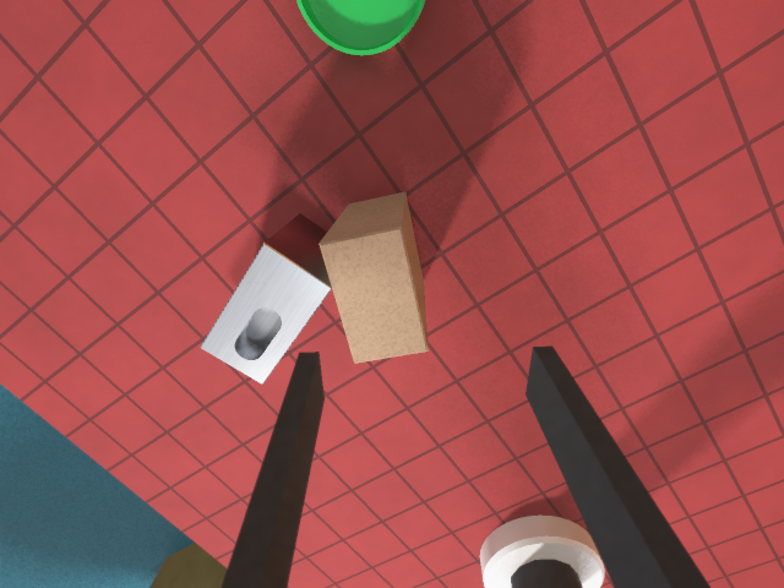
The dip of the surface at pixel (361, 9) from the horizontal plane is 0 degrees.
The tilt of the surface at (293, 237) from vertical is 0 degrees.
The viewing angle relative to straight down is 23 degrees.
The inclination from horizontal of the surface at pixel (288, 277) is 0 degrees.
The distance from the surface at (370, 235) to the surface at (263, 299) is 6 cm.
